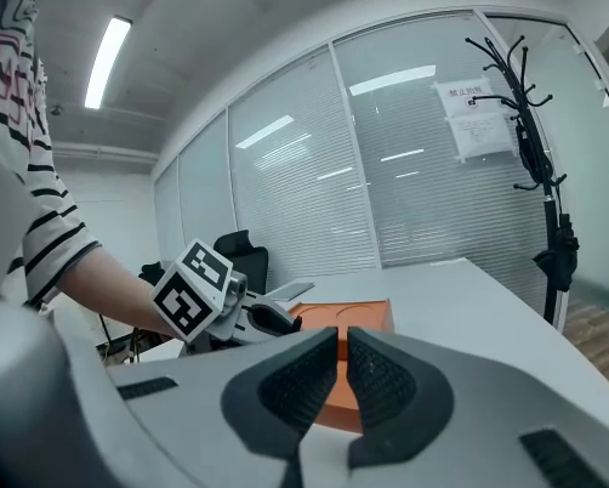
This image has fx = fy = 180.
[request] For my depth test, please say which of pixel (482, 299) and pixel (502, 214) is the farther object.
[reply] Pixel (502, 214).
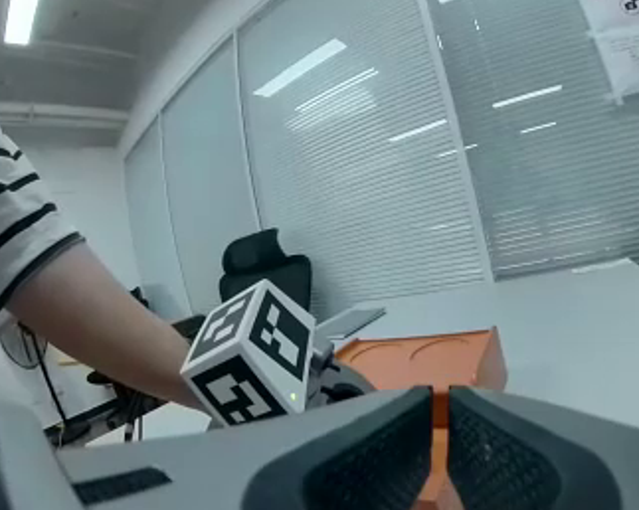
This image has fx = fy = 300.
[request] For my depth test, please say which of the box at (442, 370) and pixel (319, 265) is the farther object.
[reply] Pixel (319, 265).
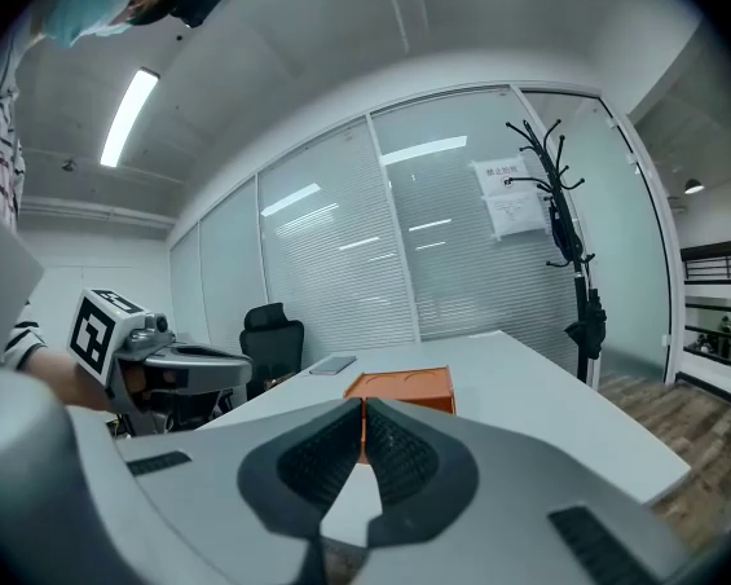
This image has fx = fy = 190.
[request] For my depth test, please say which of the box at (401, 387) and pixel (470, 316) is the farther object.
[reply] Pixel (470, 316).
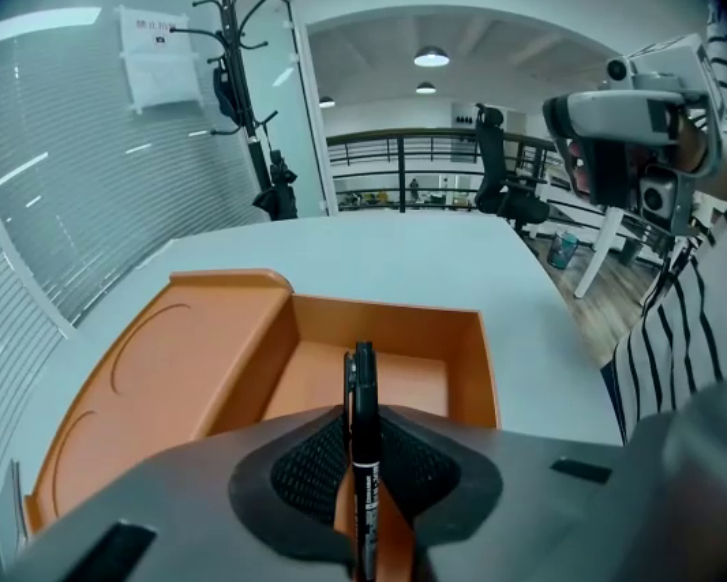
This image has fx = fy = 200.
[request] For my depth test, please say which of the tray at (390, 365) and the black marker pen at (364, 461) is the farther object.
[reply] The tray.
